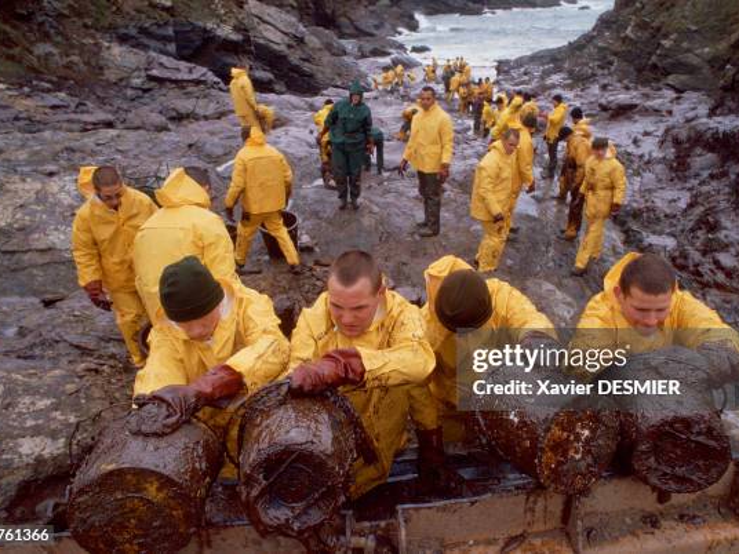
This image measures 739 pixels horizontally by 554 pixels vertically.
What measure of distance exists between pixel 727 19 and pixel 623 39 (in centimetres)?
548

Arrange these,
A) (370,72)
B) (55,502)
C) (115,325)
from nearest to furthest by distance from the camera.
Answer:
(55,502) < (115,325) < (370,72)

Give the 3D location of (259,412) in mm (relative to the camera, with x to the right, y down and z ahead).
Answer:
(-418, 519, 1949)

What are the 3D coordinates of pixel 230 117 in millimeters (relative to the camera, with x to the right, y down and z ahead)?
(-3708, -4269, 13679)

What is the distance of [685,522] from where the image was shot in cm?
237

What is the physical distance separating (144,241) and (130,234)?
0.79m

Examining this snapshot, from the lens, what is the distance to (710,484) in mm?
2157

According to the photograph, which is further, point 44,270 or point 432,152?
point 432,152

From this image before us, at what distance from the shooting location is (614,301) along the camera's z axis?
278 centimetres

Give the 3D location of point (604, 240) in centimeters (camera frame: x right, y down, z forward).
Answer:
(375, -58, 801)

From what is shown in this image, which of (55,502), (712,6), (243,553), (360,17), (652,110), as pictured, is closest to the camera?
(243,553)

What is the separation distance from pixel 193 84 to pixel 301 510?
16.5m

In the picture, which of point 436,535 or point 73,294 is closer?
point 436,535

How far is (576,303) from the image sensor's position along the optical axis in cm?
627

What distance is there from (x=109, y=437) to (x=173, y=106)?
13447mm

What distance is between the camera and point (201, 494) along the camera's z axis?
189cm

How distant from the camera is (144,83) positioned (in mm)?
15253

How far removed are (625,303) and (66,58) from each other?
652 inches

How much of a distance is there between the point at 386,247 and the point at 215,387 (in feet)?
18.0

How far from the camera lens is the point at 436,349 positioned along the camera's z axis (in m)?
2.99

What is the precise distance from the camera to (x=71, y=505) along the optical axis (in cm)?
181

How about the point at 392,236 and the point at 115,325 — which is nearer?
the point at 115,325

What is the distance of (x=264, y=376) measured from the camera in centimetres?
223
